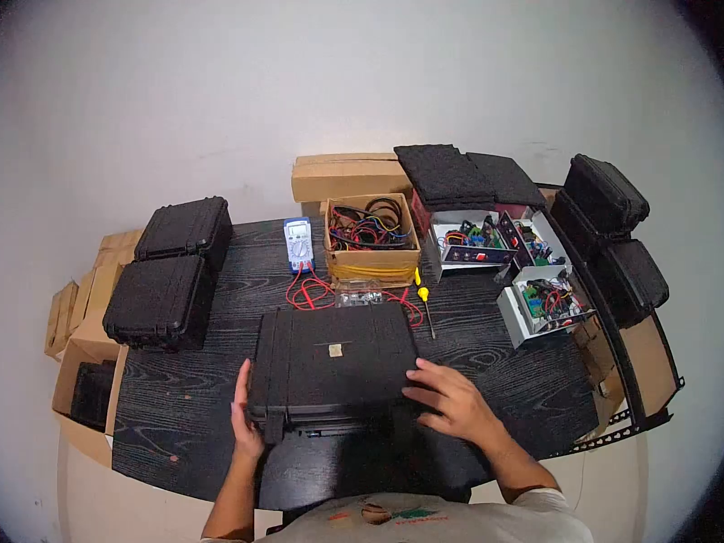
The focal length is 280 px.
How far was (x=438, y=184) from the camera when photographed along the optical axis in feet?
2.050

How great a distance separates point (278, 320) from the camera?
46.2cm

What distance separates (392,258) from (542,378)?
47.1cm

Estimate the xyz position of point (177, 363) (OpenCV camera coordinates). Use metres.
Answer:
(-0.402, 0.205, 0.487)

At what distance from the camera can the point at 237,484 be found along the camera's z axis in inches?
12.16

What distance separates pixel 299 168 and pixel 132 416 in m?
0.996

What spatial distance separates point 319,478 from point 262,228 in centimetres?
72.3

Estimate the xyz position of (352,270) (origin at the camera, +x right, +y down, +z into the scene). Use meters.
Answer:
(-0.022, -0.002, 0.614)

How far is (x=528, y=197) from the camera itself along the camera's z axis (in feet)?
2.270

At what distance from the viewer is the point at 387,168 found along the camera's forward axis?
102.9 cm

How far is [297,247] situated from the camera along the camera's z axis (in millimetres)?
673

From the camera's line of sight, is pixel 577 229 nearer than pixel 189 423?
No

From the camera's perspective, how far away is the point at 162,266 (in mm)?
544

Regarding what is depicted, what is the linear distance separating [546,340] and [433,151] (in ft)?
1.979

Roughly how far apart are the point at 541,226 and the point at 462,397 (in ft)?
2.025

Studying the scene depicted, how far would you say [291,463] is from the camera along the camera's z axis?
0.401 m

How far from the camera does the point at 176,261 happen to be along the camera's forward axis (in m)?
0.560

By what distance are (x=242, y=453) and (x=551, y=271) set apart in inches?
29.85

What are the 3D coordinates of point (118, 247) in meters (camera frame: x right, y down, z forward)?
(-1.330, -0.135, 1.078)

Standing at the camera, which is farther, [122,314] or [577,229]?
[577,229]
